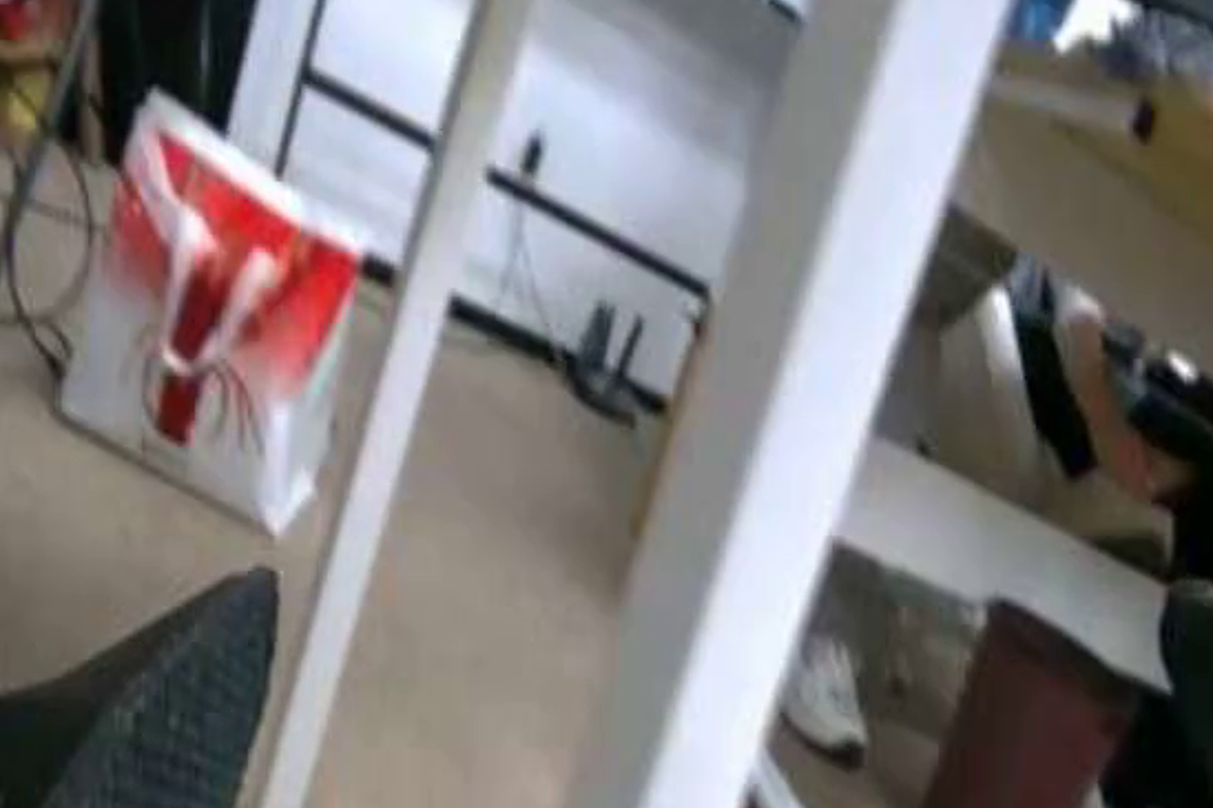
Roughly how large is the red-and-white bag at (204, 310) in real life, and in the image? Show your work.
Actual size ≈ 30.2 cm
Endpoints: (93, 280), (341, 347)
Apparent size = √((341 − 93)² + (347 − 280)²) = 257 px
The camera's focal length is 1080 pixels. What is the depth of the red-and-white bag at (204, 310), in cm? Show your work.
Depth = focal length × actual size ÷ apparent size = 1080 × 30.2 ÷ 257 = 126.9 cm
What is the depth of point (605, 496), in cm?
231.9
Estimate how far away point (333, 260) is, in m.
1.325
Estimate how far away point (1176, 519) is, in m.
1.687
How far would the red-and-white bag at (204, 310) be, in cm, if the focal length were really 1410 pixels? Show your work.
Depth = focal length × actual size ÷ apparent size = 1410 × 30.2 ÷ 257 = 165.7 cm
